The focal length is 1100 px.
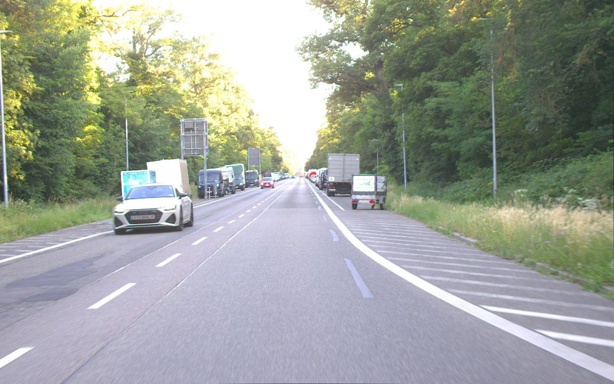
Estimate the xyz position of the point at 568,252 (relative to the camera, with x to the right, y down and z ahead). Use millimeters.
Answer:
(4155, 1008, 17268)

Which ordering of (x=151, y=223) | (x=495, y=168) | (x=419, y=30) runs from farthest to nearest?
(x=419, y=30) > (x=495, y=168) > (x=151, y=223)

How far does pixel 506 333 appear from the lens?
10.6 metres

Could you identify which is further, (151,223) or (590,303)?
(151,223)

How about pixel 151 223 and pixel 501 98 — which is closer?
pixel 151 223

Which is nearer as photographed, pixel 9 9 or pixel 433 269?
pixel 433 269

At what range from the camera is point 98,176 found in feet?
254

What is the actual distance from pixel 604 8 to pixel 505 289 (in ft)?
106

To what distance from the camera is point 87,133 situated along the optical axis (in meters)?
63.2

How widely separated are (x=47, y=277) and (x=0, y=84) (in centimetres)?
3850

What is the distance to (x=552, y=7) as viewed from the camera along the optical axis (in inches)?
1875

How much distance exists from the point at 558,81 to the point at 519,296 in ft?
101

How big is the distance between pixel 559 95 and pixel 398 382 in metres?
36.5

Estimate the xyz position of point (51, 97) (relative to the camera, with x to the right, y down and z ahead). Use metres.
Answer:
(-13.94, -4.94, 60.16)

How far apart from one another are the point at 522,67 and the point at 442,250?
22.5 meters

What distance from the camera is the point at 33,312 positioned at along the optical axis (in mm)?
12685

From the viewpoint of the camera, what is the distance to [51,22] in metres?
63.7

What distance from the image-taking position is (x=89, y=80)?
6406 centimetres

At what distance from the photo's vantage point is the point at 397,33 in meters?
67.8

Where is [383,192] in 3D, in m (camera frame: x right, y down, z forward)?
(3.57, 0.22, 49.93)

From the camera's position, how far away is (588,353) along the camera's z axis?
31.1 ft

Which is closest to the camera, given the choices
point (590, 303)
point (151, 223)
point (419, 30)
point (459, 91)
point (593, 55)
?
point (590, 303)

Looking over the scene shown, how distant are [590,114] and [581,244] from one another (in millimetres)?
34967
